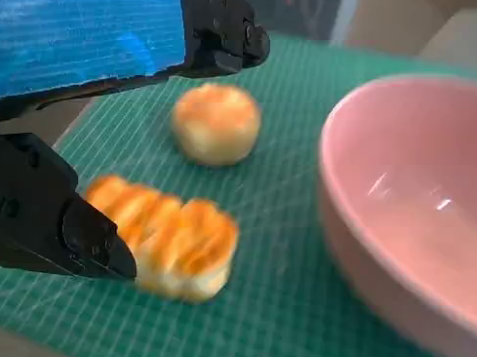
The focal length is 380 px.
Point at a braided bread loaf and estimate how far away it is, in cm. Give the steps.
Pixel: (182, 245)
Opposite edges: (142, 288), (166, 195)
Apparent span = √((166 − 142)² + (288 − 195)²) = 96 px
Actual span ≈ 6.0 cm
Depth = focal length × actual span / apparent span = 380 × 6.0 / 96 = 23.8 cm
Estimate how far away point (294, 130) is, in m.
0.374
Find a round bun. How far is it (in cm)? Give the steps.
Pixel: (215, 119)
Opposite edges: (172, 124), (259, 124)
Apparent span = 259 − 172 = 87 px
Actual span ≈ 7.6 cm
Depth = focal length × actual span / apparent span = 380 × 7.6 / 87 = 33.2 cm
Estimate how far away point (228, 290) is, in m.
0.253
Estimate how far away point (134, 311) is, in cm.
24.0
